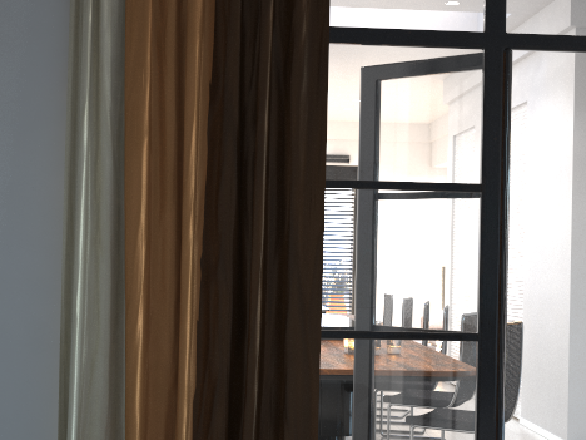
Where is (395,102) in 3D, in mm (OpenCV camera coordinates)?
(350, -404, 3826)

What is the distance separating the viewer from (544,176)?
883 centimetres

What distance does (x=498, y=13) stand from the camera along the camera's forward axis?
3.85m

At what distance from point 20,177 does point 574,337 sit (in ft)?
18.2

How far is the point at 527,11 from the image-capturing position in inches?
152

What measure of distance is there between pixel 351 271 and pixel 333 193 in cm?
27

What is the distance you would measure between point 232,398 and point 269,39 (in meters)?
1.12

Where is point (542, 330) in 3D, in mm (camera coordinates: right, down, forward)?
(1964, 868, 8748)

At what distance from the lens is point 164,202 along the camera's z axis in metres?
3.46

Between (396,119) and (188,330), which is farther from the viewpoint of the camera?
(396,119)

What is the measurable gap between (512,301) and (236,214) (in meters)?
6.66

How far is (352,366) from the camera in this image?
12.4ft

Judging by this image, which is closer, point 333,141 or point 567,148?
point 333,141

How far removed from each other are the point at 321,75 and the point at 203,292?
2.51 ft

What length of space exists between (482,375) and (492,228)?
19.9 inches

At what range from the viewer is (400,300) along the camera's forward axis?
3808 millimetres

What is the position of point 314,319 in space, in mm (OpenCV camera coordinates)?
(66, 301, 3373)

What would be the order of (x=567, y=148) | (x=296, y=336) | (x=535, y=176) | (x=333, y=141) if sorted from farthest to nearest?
(x=535, y=176)
(x=567, y=148)
(x=333, y=141)
(x=296, y=336)

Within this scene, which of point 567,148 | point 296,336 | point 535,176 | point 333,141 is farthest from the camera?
point 535,176

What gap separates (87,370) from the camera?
3433 millimetres

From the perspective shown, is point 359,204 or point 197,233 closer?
point 197,233

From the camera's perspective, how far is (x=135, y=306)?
339 cm

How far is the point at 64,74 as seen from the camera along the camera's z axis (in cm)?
352
